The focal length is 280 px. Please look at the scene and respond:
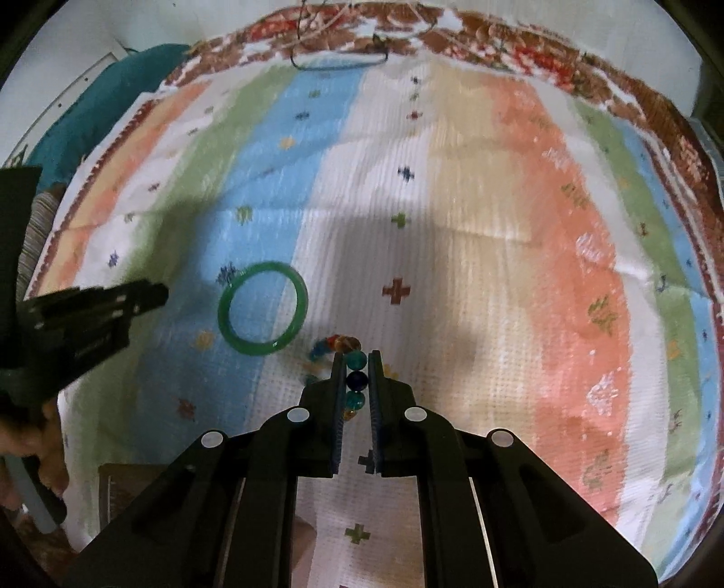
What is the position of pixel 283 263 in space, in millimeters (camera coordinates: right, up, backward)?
(-61, 25, -212)

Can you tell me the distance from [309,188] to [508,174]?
0.652ft

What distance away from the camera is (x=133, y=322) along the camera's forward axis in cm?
20.1

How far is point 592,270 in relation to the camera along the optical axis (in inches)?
7.49

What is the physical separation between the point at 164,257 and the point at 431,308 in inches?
10.03

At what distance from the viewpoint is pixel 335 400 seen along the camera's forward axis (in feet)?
0.276

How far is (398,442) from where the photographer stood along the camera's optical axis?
0.068 metres

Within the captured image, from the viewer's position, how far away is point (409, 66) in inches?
13.43

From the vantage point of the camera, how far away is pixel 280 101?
1.047ft

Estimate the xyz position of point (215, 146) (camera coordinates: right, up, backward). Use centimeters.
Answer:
(-19.2, 19.7, -29.2)

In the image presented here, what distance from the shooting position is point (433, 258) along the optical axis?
0.201 metres

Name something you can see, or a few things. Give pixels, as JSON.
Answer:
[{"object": "beaded bracelet", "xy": [355, 380]}]

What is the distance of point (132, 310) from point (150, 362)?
0.294 feet

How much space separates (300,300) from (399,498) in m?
0.153

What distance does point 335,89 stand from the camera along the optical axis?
1.048ft

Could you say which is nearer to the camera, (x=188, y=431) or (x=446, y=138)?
(x=188, y=431)

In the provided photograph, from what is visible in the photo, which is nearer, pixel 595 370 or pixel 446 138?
pixel 595 370

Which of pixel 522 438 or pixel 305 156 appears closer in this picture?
pixel 522 438
